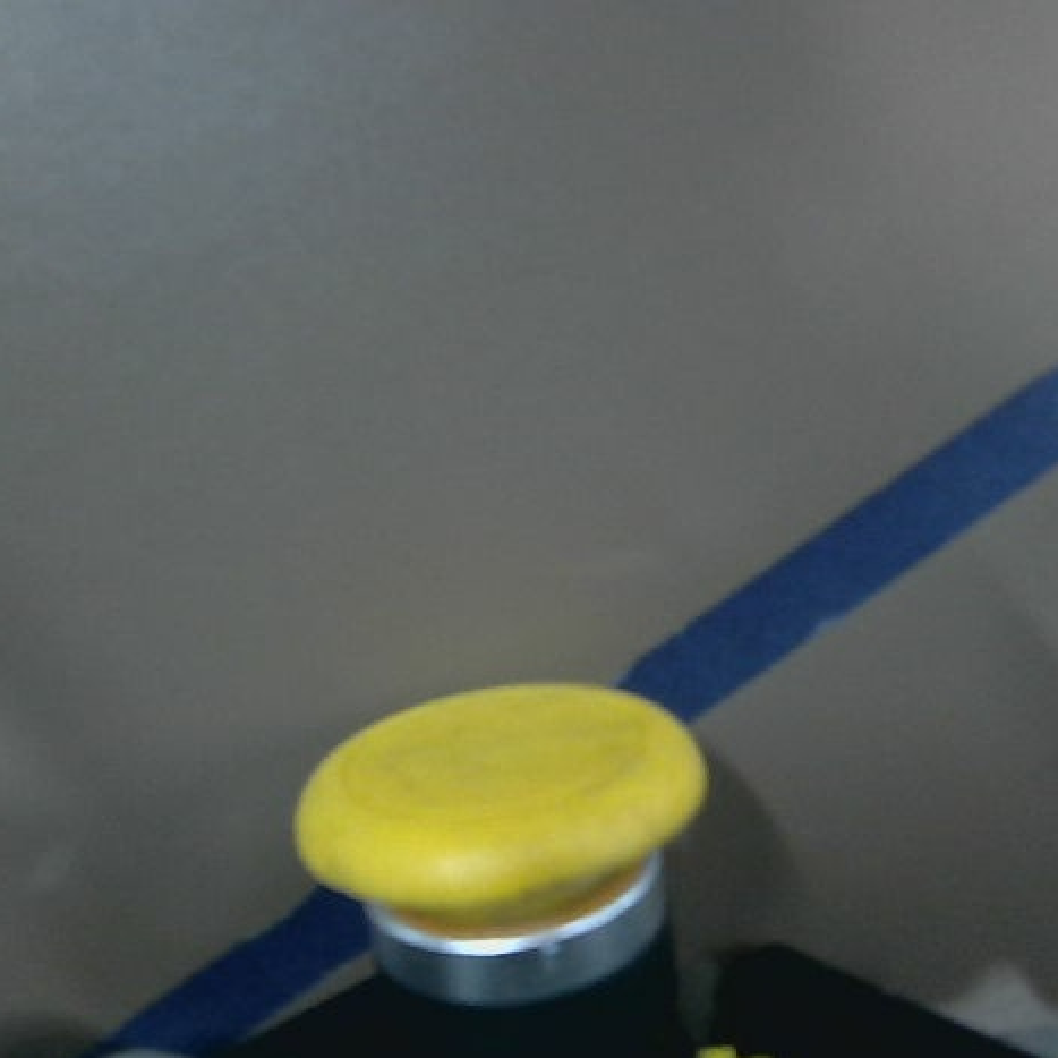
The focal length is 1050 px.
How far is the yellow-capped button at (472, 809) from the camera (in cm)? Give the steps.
Real span ≈ 4.4 cm
Edge pixels: (300, 844), (702, 764)
Span in the image = √((702 − 300)² + (844 − 764)²) = 410 px
Distance = focal length × real span / span in the image = 1050 × 4.4 / 410 = 11.3 cm
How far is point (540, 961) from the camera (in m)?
0.10
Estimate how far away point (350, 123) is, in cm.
11.7
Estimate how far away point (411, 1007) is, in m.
0.11
